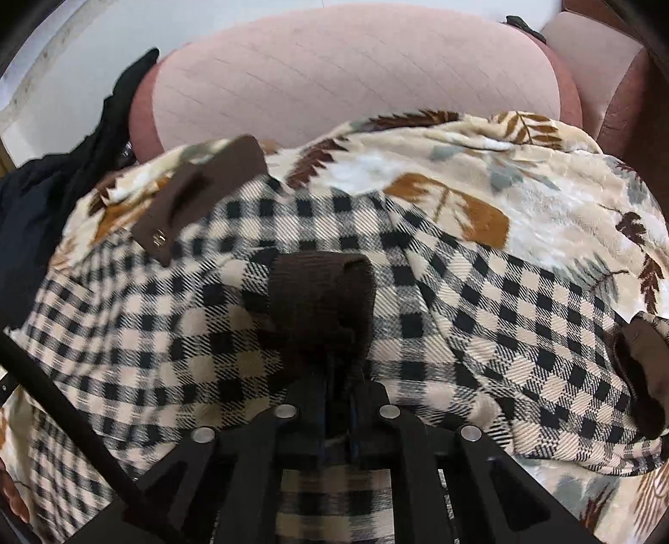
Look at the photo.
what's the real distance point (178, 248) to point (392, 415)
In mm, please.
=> ~175 mm
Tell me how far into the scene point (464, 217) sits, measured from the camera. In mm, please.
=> I'd estimate 197 mm.
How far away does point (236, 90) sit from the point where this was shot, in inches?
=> It's roughly 10.9 in from the lens.
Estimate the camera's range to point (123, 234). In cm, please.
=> Roughly 19.5 cm from the viewpoint.
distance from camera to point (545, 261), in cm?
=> Around 16.3 cm.
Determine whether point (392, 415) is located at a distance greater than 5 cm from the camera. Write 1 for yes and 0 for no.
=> 1
